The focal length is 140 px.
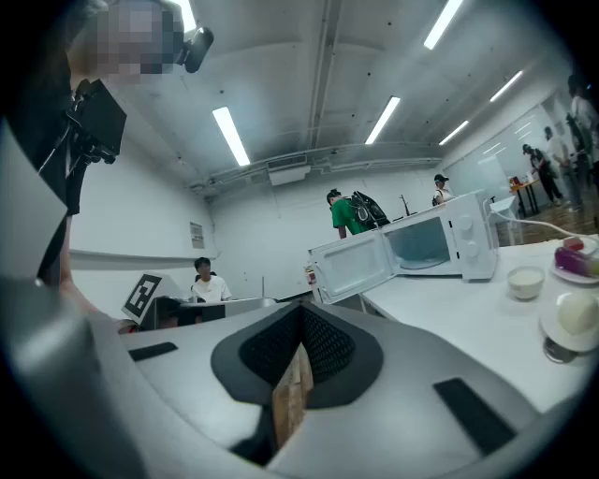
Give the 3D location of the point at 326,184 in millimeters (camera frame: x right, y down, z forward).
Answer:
(613, -1312, 3518)

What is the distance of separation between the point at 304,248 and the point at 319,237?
0.45 meters

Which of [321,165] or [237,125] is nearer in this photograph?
[237,125]

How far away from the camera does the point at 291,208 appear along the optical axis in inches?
134.79

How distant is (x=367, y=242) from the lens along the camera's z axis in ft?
2.02

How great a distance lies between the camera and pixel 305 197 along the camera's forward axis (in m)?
3.46

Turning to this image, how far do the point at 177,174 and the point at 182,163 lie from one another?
0.36 metres

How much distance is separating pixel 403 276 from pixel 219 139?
10.194 ft

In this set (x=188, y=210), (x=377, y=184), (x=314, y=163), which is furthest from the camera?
(x=377, y=184)

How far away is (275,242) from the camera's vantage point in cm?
331.0

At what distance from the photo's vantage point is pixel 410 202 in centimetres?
351.9

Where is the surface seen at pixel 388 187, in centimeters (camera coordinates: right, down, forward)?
(246.4, -136.6, 356.6)

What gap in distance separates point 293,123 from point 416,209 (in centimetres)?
399.5

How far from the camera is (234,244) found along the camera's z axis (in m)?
3.27

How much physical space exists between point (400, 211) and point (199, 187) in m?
5.14

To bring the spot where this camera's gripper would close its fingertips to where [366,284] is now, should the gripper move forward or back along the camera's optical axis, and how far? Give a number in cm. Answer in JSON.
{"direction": "forward", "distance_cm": 47.4}

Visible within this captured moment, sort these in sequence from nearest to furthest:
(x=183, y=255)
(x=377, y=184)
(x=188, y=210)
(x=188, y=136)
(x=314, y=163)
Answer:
1. (x=188, y=136)
2. (x=183, y=255)
3. (x=188, y=210)
4. (x=314, y=163)
5. (x=377, y=184)

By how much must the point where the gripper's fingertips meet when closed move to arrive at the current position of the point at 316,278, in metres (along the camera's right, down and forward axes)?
(0.066, 0.124, 0.459)

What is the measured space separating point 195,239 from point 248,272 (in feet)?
4.60

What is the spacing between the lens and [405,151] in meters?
3.43

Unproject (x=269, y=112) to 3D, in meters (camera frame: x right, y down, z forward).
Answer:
(-0.562, -2.069, 1.911)

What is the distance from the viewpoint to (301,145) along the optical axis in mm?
2901

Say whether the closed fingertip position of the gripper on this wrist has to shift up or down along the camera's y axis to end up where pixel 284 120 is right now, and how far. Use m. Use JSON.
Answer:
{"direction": "up", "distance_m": 2.147}

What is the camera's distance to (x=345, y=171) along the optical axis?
11.745ft

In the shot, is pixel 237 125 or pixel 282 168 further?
pixel 282 168

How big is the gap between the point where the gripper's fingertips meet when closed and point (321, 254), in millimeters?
476

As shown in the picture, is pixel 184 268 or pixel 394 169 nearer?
pixel 184 268
